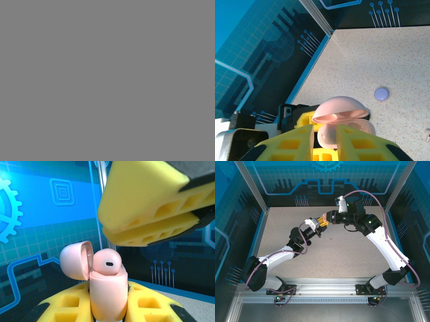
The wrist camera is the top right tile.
Prompt: How far past the fingertips, in the pointing direction, is the small round lavender case @ (381, 94) in centimeters? Leave out the unit.
Response: 32.7

Prompt: gripper to the small round lavender case @ (381, 94): go left or go right?
Response: right

